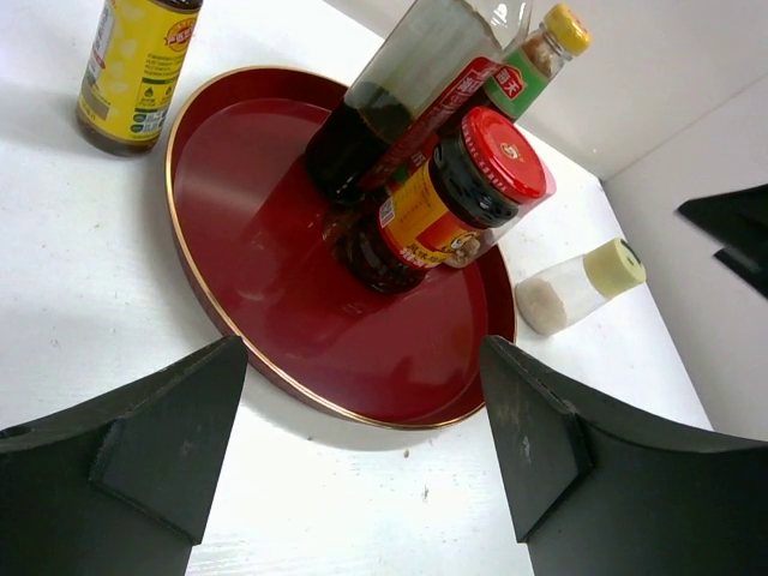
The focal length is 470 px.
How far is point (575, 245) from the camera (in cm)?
63.9
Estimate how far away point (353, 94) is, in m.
0.32
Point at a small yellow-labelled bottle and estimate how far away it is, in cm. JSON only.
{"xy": [142, 35], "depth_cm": 21.7}
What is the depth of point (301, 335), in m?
0.29
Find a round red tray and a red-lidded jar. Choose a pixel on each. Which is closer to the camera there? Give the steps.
Round red tray: at (379, 360), depth ≈ 32.1 cm
Red-lidded jar: at (484, 171), depth ≈ 25.4 cm
Depths: 25.4 < 32.1
Closer to the camera: red-lidded jar
